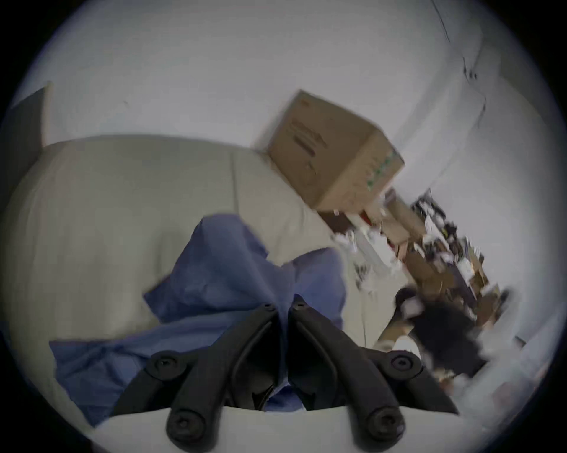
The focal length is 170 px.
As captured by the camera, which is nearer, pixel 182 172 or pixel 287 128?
pixel 182 172

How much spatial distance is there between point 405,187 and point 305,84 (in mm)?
1993

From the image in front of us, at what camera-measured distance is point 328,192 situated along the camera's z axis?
72.7 cm

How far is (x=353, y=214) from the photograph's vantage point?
105.2cm

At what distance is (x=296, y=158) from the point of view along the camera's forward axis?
84.6cm

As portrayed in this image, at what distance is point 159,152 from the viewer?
56.8cm

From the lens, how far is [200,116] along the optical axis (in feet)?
2.265

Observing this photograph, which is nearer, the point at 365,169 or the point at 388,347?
the point at 388,347

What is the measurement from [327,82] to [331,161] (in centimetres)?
67.7

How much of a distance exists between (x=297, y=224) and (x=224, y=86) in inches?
31.17

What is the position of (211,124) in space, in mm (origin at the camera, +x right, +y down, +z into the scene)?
(-395, -566, 758)

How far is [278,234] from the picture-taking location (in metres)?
0.555

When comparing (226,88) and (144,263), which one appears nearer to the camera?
(144,263)

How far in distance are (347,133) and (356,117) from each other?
81 millimetres

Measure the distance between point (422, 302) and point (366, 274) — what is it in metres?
0.509

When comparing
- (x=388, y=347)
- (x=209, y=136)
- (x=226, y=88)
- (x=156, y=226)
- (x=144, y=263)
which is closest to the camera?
(x=144, y=263)

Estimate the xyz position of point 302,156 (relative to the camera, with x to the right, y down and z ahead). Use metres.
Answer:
(0.098, -0.365, 0.813)

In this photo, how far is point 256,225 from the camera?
53.8 cm

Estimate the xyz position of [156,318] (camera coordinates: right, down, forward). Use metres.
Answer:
(-0.236, 0.170, 0.222)

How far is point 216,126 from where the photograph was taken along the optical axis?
782 millimetres

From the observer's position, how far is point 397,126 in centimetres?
123.8

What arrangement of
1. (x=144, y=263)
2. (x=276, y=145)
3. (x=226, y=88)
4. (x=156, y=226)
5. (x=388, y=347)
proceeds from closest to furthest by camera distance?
(x=144, y=263) → (x=156, y=226) → (x=388, y=347) → (x=226, y=88) → (x=276, y=145)

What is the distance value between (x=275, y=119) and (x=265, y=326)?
1.117 meters
